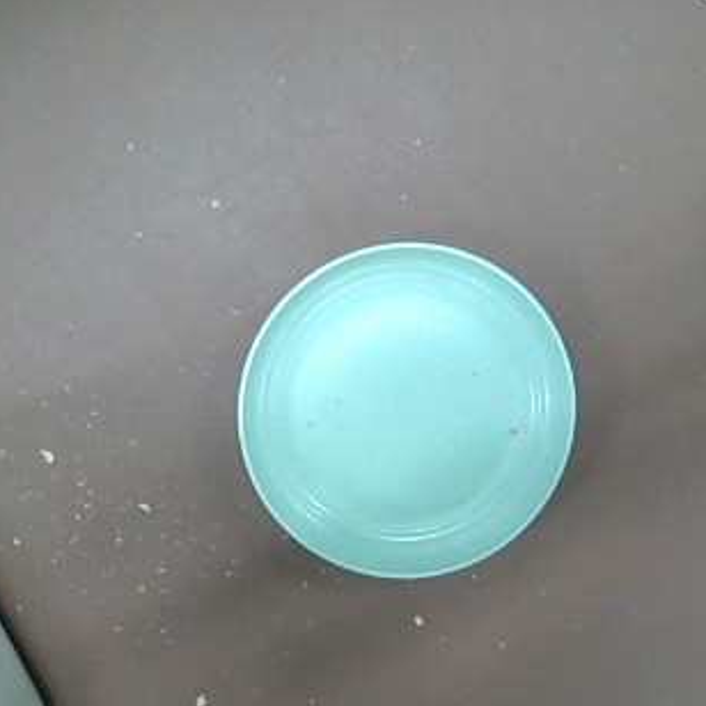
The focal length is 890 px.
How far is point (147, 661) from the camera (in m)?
0.57
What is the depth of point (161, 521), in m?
0.55
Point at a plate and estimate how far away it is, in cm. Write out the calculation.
Pixel: (406, 404)
Edges: (239, 410), (574, 410)
Size in the image = 574 - 239 = 335 px
True size ≈ 19.8 cm
Depth = focal length · true size / size in the image = 890 · 19.8 / 335 = 52.6 cm
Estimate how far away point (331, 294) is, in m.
0.51
